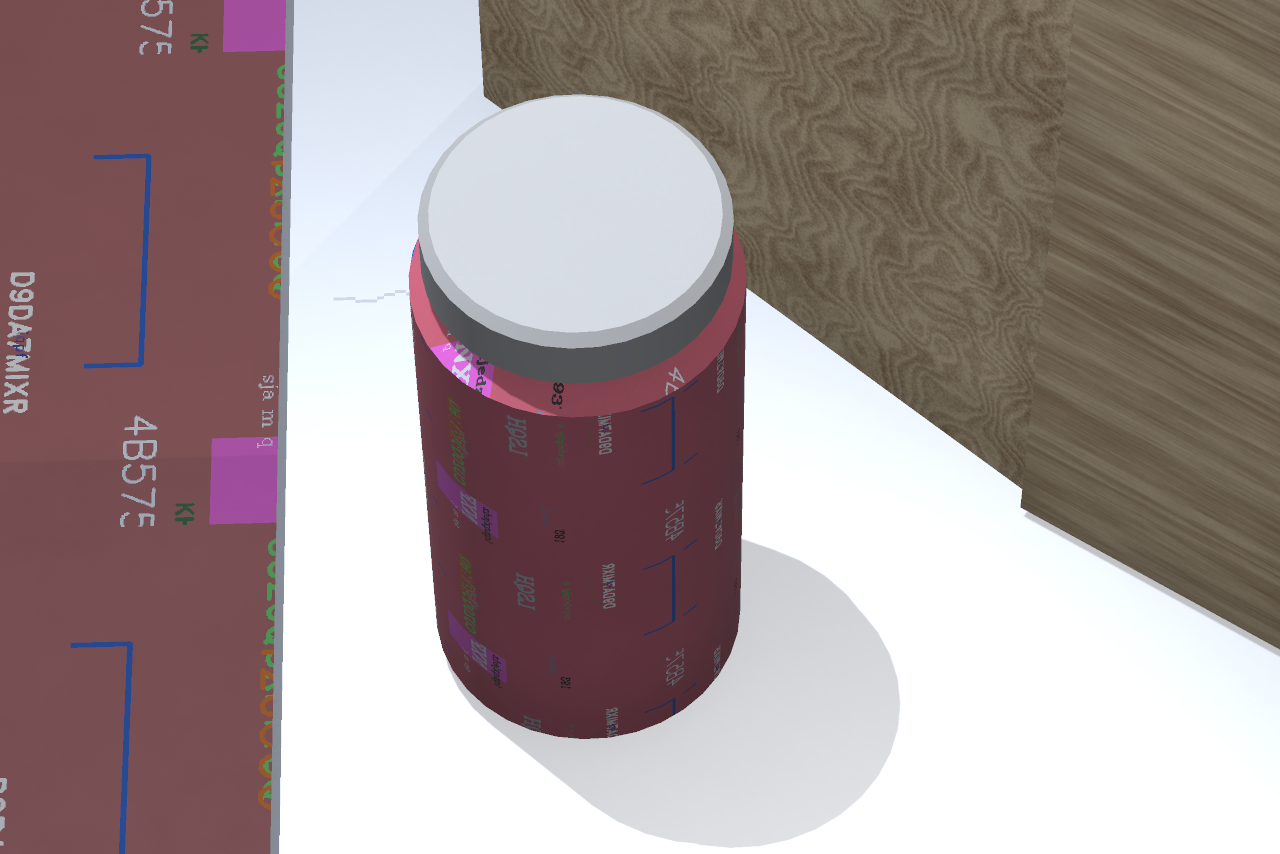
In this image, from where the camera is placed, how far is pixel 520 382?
2.758 ft

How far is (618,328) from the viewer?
0.827 meters

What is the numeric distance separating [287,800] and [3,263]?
1163mm

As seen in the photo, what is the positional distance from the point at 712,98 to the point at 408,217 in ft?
0.288

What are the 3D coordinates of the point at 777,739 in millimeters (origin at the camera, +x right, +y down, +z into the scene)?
(28, 63, 942)

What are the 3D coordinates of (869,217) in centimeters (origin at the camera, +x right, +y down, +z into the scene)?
(4.6, -4.2, 94.7)

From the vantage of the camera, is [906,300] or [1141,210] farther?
[906,300]

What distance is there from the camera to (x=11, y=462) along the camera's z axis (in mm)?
2009

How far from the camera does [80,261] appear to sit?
206.9 cm

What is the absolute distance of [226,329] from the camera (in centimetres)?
204.8

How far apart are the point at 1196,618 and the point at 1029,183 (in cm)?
11.3

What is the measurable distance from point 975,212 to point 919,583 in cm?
8.8

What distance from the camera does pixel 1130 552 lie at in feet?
3.136

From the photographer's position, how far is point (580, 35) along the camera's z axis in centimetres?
98.4

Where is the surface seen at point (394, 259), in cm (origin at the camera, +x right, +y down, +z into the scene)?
(-5.3, -3.6, 100.9)

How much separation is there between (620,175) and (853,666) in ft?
0.488

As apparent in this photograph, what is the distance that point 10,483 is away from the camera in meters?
2.003

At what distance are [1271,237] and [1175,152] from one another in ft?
0.077

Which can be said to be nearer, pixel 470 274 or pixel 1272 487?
pixel 470 274

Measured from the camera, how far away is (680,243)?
2.746ft
